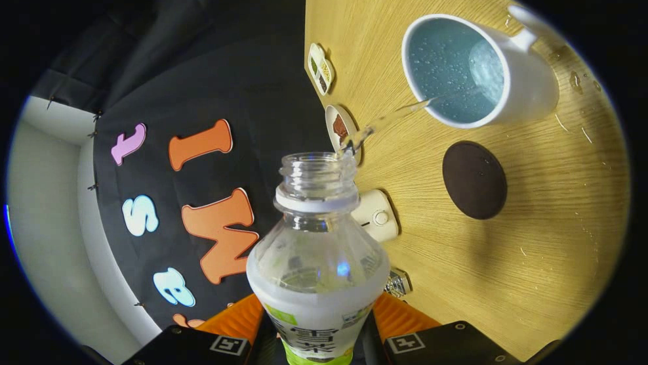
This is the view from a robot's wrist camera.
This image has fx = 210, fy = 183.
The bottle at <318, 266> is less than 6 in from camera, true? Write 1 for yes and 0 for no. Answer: 1
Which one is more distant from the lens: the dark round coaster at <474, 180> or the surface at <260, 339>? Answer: the dark round coaster at <474, 180>
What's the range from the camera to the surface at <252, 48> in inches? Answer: 31.0 in
